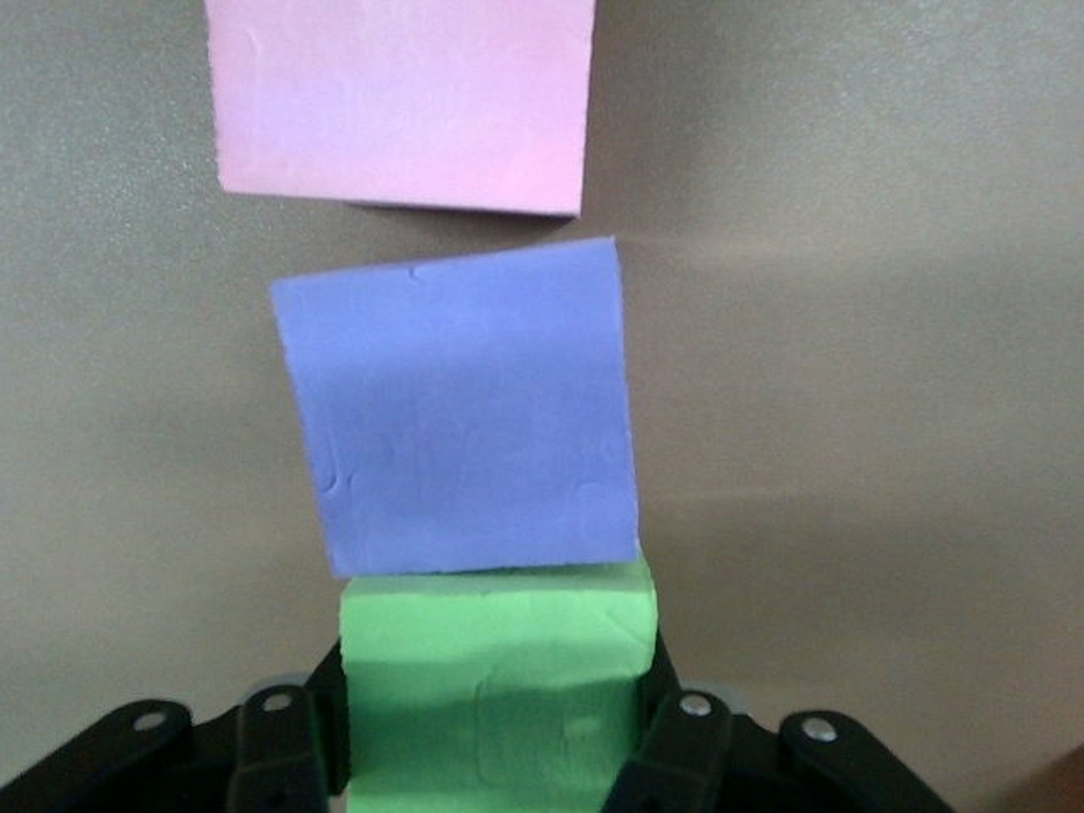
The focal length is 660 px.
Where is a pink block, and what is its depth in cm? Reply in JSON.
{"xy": [402, 104], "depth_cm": 10.1}
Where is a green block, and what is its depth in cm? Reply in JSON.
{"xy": [498, 676], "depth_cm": 12.3}
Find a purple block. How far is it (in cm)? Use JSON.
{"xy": [463, 424], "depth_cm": 11.7}
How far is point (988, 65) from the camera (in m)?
0.152
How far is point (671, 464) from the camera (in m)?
0.181
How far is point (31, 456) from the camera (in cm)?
18.5
